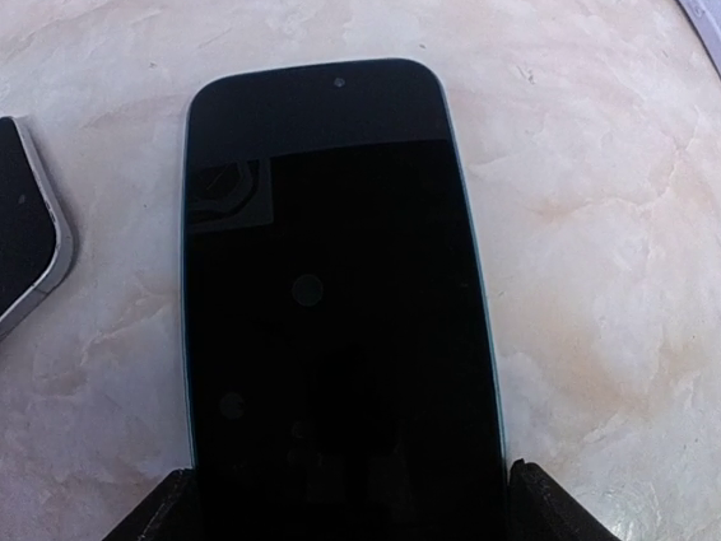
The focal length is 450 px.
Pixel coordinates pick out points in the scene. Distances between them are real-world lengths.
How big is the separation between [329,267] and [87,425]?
0.253 ft

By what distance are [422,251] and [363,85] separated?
0.171ft

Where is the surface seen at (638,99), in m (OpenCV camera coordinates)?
(0.099, -0.061, 0.132)

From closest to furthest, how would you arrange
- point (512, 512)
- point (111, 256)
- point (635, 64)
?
point (512, 512) < point (111, 256) < point (635, 64)

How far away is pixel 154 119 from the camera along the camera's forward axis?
12.4 centimetres

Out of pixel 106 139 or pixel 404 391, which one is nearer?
pixel 404 391

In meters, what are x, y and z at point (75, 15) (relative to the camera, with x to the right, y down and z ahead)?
(-0.117, -0.106, 0.139)

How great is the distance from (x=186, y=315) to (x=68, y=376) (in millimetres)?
41

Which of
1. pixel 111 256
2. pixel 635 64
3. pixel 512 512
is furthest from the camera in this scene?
pixel 635 64

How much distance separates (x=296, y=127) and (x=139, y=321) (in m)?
0.067

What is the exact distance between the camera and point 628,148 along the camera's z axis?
12.6 cm

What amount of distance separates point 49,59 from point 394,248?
0.152 meters

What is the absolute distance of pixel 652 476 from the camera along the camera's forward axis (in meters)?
0.098

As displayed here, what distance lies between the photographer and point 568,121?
0.416ft

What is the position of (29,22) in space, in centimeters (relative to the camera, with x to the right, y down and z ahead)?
(-14.5, -11.1, 13.9)

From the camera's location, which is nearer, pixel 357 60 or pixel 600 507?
pixel 600 507

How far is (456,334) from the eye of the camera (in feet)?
0.344

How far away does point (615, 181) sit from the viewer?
122mm

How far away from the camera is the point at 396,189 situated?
0.373ft

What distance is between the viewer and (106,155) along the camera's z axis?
0.120 metres

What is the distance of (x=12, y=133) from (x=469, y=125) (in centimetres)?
14.5

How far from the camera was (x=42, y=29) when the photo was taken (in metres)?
0.137
